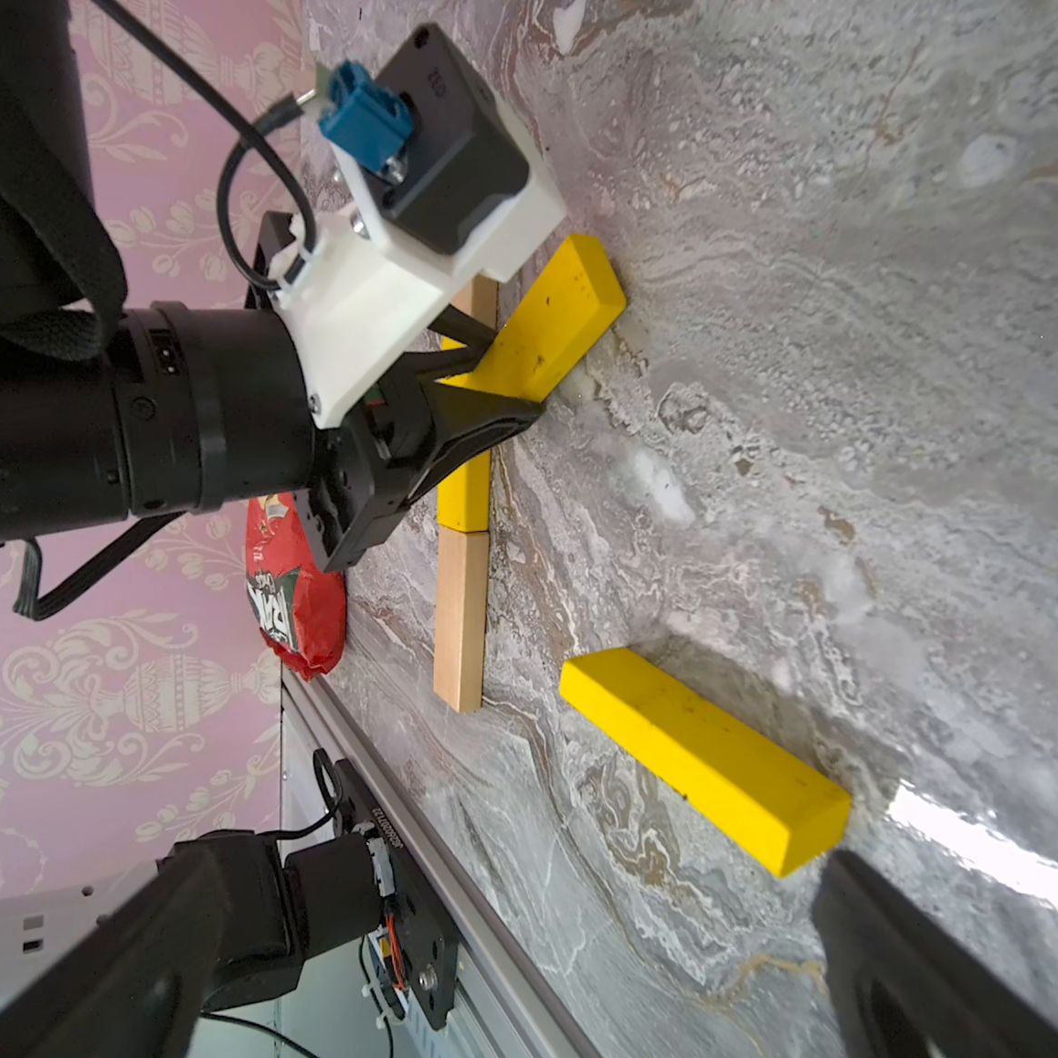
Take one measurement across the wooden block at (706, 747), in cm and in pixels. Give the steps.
Physical size: about 2.9 cm
Edges: (674, 788), (731, 716)
Apparent size = sqrt((731 - 674)^2 + (788 - 716)^2) = 92 px
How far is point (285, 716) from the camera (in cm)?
70.1
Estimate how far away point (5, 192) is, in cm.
12.1
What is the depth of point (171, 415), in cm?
16.9
